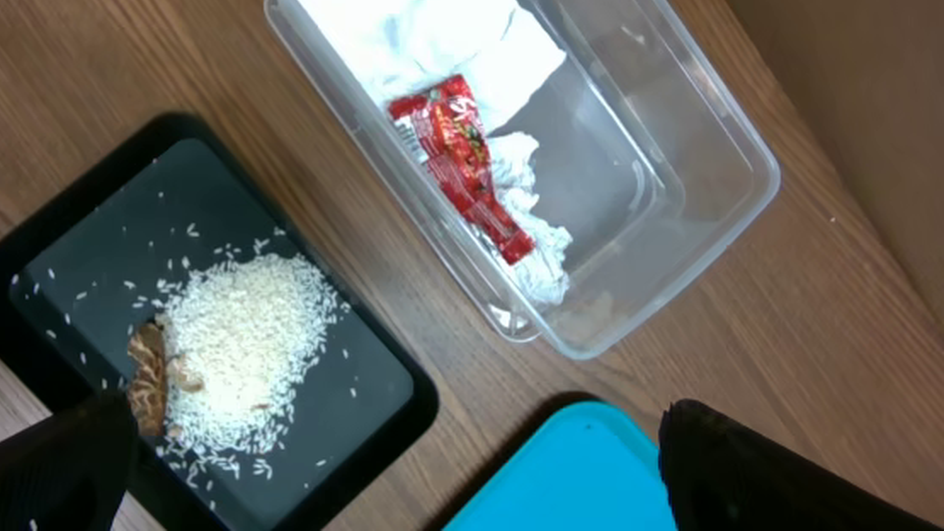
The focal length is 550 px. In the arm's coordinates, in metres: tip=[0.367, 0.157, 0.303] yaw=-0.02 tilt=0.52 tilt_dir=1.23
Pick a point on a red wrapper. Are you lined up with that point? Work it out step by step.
Red wrapper: at (436, 116)
Where the gripper would land: (323, 289)
Offset right in the image: about 0.072 m
Offset up in the image: about 0.120 m
Image right, in the arm's axes = (cos(yaw), sin(yaw)) = (cos(-0.02), sin(-0.02)) = (1.000, -0.020)
Image up, in the arm's axes = (-sin(yaw), cos(yaw)) = (0.020, 1.000)
Move = offset right * image right + offset up * image up = 0.072 * (1.000, -0.020) + 0.120 * (0.020, 1.000) = (0.074, 0.119) m
New position = tip + move = (0.367, 0.157) + (0.074, 0.119) = (0.441, 0.276) m
Length of the move = sqrt(0.074^2 + 0.119^2) = 0.140 m
Lined up (within 0.02 m)? 0.140 >= 0.02, so no
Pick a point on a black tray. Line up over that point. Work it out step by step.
Black tray: at (167, 184)
Where the gripper would land: (323, 289)
Offset right in the image: about -0.109 m
Offset up in the image: about 0.072 m
Image right, in the arm's axes = (cos(yaw), sin(yaw)) = (cos(-0.02), sin(-0.02)) = (1.000, -0.020)
Image up, in the arm's axes = (-sin(yaw), cos(yaw)) = (0.020, 1.000)
Move = offset right * image right + offset up * image up = -0.109 * (1.000, -0.020) + 0.072 * (0.020, 1.000) = (-0.108, 0.074) m
New position = tip + move = (0.367, 0.157) + (-0.108, 0.074) = (0.259, 0.231) m
Length of the move = sqrt((-0.108)^2 + 0.074^2) = 0.131 m
Already lined up (within 0.02 m)? 0.131 >= 0.02, so no
